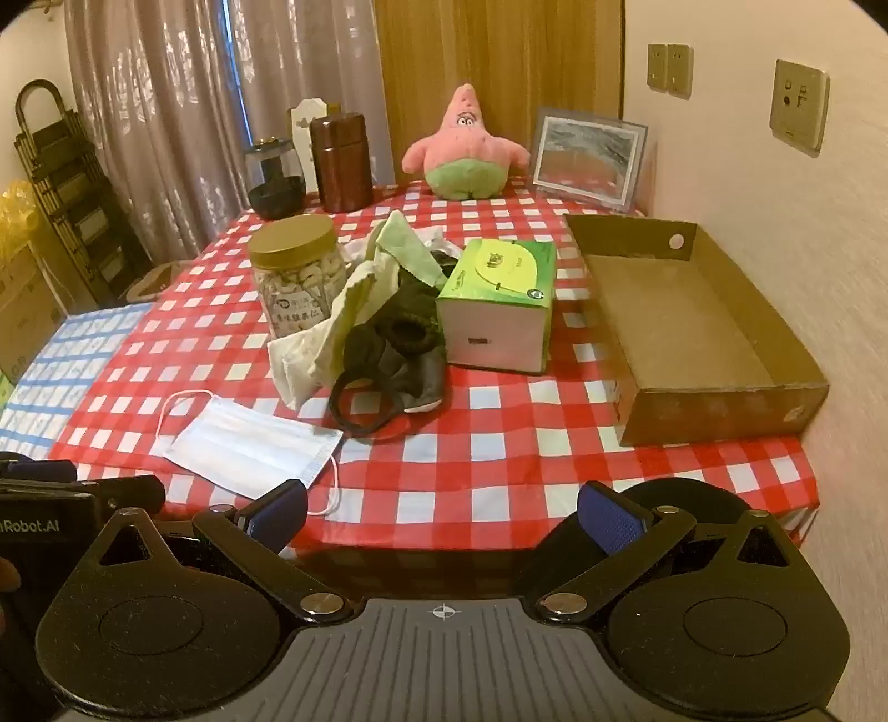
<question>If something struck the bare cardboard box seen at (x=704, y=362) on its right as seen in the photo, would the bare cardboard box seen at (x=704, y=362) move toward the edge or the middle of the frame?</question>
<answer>the middle</answer>
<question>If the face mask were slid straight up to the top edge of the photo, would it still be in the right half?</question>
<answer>no</answer>
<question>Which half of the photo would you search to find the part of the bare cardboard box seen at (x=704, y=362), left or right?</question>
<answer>right</answer>
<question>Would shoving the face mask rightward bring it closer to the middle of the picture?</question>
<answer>yes</answer>
